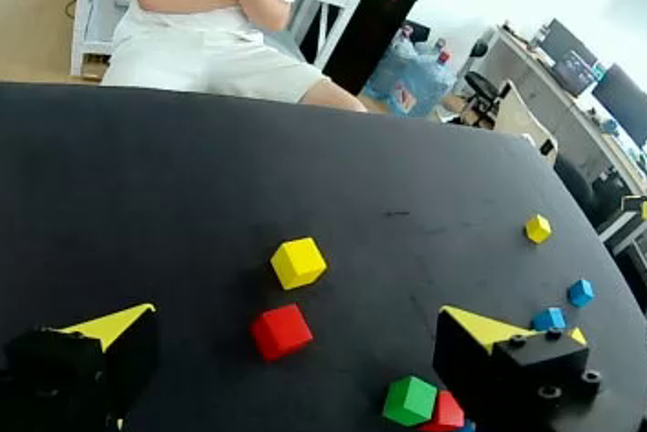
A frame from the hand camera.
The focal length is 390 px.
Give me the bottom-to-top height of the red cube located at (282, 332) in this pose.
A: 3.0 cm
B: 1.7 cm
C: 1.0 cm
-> A
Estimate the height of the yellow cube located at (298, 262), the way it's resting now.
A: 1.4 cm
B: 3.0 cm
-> B
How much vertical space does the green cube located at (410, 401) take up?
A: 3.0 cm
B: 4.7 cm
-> A
